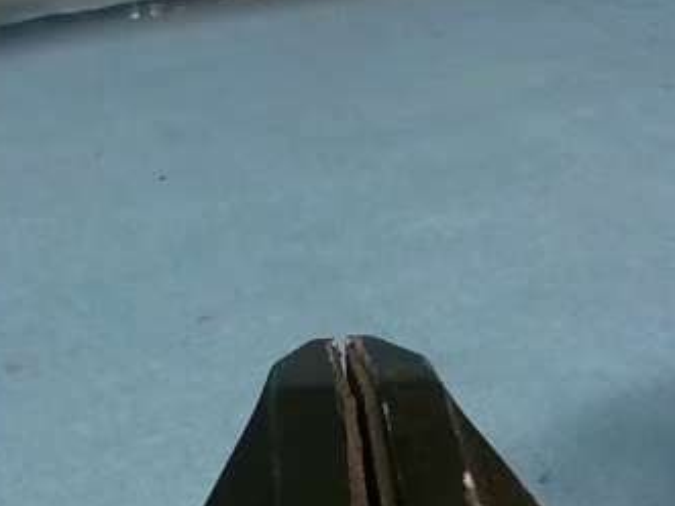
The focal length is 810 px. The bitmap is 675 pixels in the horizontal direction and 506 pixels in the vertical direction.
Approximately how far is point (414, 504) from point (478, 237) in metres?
0.211

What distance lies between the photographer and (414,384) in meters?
0.082

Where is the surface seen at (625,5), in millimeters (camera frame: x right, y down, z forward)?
(160, -138, 463)

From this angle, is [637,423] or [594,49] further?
[594,49]

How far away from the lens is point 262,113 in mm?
352

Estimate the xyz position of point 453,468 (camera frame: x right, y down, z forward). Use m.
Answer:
(0.010, 0.019, 0.073)

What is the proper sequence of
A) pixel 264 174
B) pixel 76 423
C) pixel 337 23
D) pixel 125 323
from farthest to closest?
pixel 337 23, pixel 264 174, pixel 125 323, pixel 76 423

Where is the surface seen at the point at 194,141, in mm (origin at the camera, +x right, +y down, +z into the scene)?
(-59, -45, 328)

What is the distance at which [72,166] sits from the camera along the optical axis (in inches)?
12.16

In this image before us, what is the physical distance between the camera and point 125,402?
205 millimetres

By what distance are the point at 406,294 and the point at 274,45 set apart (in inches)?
8.27

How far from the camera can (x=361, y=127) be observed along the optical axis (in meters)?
0.342

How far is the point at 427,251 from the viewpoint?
0.267 metres

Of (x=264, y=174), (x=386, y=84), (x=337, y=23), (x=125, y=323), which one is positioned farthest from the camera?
(x=337, y=23)

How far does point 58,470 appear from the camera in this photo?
0.186 metres

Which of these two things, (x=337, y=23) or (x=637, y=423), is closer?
(x=637, y=423)

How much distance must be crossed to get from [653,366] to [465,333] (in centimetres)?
5.0

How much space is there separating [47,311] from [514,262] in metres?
0.147

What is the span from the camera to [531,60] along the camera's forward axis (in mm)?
402

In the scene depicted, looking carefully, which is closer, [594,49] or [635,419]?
[635,419]

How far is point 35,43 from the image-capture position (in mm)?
406

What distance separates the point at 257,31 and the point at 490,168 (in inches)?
6.78
